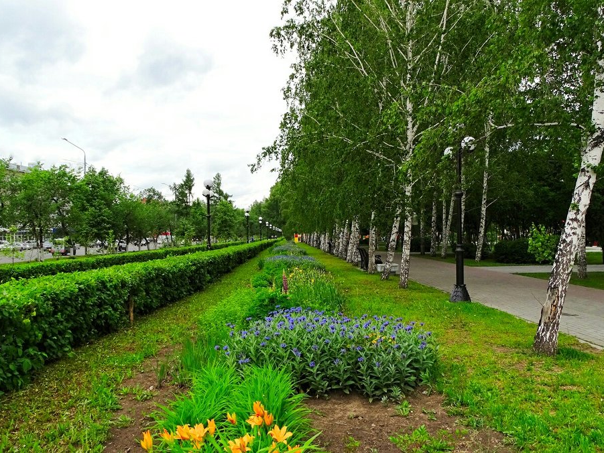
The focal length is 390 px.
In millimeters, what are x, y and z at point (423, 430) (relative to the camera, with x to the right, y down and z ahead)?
(964, 1617, 3033)

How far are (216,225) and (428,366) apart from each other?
153 ft

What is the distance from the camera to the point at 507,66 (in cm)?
542

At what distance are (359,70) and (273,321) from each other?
11.0 m

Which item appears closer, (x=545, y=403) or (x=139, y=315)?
(x=545, y=403)

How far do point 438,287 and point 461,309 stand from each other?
14.5ft

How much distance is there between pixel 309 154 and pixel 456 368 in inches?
461

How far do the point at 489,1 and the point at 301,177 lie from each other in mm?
10920

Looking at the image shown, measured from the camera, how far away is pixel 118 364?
4960 millimetres

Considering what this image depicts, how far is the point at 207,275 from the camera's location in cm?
1341

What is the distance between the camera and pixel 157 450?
2.49m

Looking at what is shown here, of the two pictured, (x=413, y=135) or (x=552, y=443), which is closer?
(x=552, y=443)

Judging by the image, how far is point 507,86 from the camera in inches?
217

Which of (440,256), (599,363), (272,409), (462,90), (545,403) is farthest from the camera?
(440,256)

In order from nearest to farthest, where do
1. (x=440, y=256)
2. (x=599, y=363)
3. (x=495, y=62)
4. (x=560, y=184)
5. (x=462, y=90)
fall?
(x=599, y=363), (x=495, y=62), (x=462, y=90), (x=560, y=184), (x=440, y=256)

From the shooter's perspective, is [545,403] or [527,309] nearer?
[545,403]

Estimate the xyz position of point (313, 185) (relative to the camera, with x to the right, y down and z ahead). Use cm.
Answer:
(57, -195, 1855)

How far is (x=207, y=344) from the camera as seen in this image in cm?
456

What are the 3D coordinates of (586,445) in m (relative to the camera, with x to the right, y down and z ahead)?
(2.08, 1.60, 2.77)

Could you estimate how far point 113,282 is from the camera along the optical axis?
22.3 feet

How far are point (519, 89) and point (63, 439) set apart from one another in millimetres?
7861

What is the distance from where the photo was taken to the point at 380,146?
43.2 feet

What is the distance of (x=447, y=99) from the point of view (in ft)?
21.5
